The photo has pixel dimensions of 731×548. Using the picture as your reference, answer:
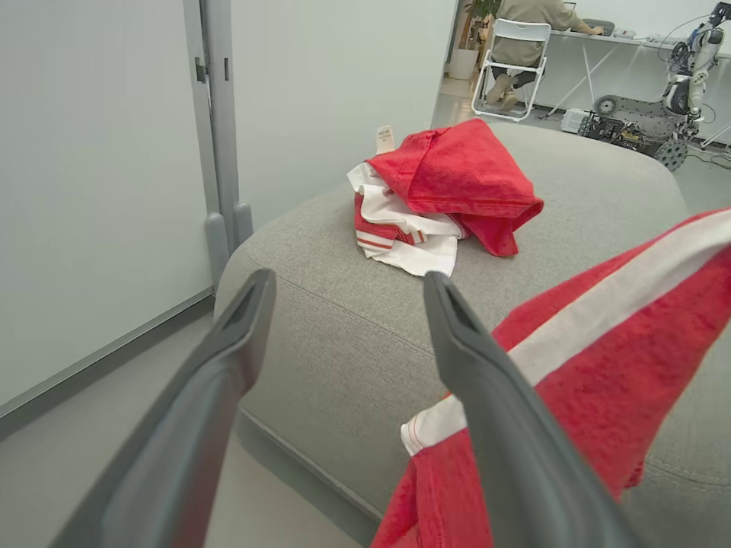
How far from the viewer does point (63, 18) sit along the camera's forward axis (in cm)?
37.6

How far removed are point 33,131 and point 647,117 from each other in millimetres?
2933

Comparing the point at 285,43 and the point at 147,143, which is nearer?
the point at 147,143

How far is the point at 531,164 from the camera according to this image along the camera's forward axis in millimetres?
694

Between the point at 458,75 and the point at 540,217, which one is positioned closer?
the point at 540,217

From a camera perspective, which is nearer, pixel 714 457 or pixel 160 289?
pixel 714 457

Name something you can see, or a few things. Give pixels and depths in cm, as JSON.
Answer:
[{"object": "person", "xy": [516, 51], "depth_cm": 284.7}, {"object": "wheeled machine", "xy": [649, 113], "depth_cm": 228.1}]

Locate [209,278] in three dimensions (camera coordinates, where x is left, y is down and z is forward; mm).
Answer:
(319, 10, 740)

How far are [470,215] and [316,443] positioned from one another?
0.990 ft

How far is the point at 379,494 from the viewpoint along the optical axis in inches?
15.33

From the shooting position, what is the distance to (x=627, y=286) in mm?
173

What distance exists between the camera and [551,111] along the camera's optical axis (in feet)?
11.638

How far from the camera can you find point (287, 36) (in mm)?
670

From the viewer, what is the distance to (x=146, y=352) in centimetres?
67.6

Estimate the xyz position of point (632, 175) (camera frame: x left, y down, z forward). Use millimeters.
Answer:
(-514, -191, 734)

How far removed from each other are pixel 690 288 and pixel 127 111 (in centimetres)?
61.0

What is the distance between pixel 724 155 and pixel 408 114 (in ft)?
9.830

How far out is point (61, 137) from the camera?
0.421 meters
